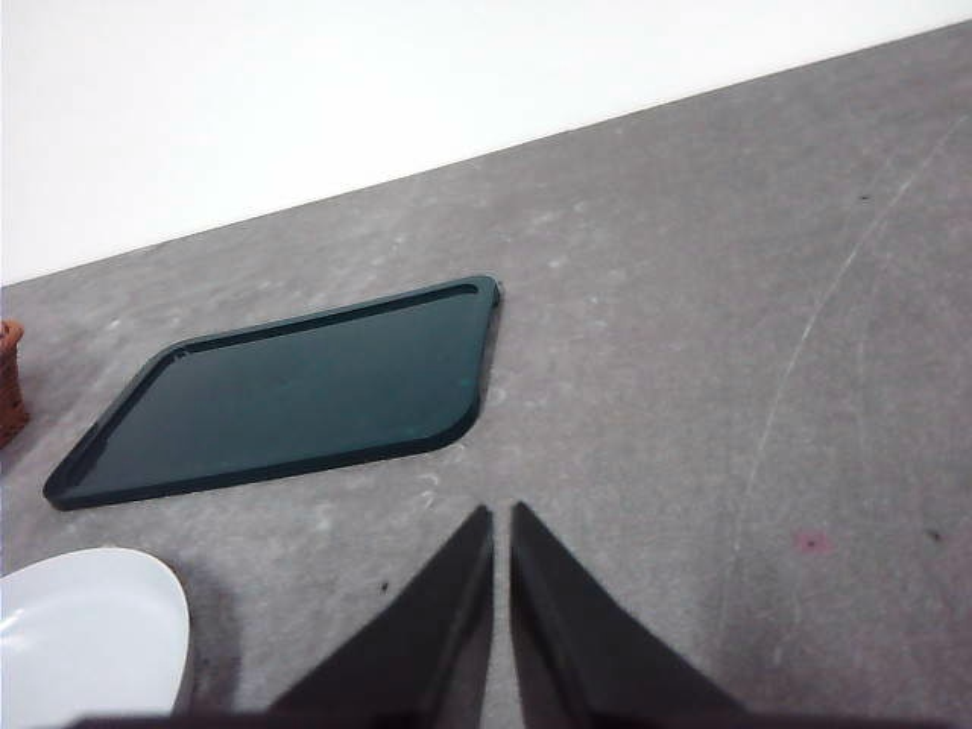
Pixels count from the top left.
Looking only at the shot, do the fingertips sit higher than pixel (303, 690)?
Yes.
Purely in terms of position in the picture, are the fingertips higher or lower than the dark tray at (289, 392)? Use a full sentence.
In the picture, the fingertips appear lower than the dark tray at (289, 392).
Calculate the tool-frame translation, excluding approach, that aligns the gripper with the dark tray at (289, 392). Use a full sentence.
The sideways and vertical offset from the gripper's axis to the dark tray at (289, 392) is 0.126m to the left and 0.094m down.
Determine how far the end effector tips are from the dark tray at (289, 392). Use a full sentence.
The Euclidean distance from the gripper fingertips to the dark tray at (289, 392) is 0.316m.
